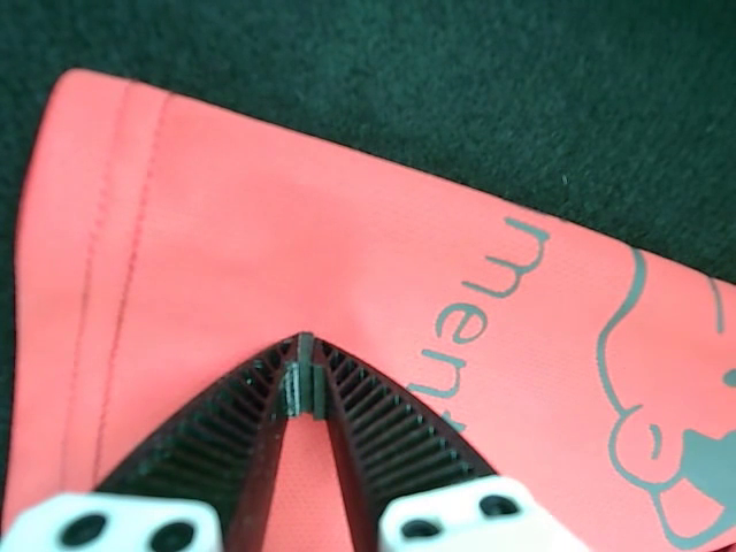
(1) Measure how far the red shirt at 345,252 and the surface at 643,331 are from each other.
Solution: 96 mm.
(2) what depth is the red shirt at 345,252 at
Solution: 135 mm.
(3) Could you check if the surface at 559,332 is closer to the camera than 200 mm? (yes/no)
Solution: Yes.
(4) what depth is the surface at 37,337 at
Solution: 117 mm.
